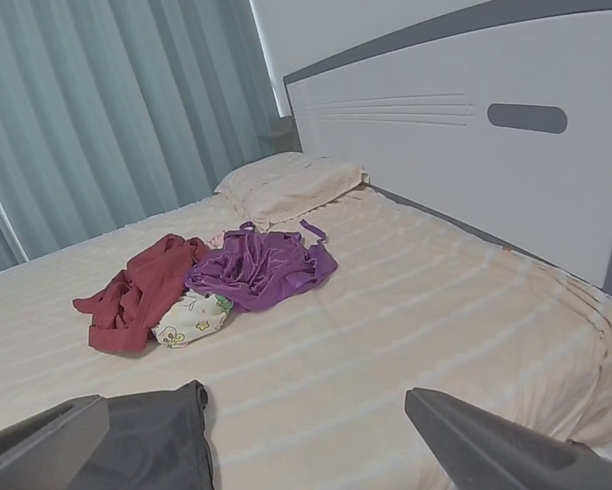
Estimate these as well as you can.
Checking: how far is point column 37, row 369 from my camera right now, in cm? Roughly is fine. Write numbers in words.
fifty-four centimetres
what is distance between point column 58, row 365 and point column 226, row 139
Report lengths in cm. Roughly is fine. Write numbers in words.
one hundred fifty-six centimetres
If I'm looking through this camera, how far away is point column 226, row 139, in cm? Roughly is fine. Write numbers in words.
one hundred eighty-three centimetres
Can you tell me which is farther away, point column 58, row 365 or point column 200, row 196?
point column 200, row 196
